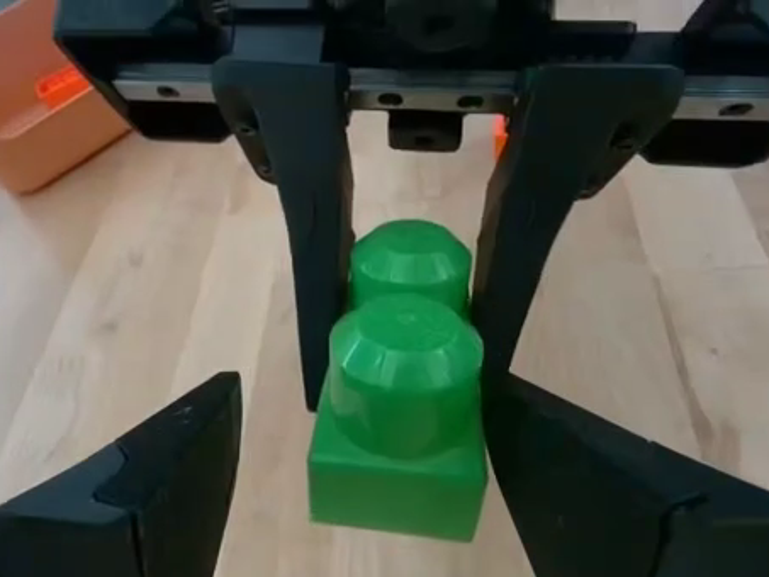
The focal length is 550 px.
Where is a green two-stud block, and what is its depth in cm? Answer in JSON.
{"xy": [399, 399], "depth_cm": 8.8}
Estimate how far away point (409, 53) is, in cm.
12.8
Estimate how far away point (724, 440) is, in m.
0.203
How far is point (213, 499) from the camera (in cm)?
8.6
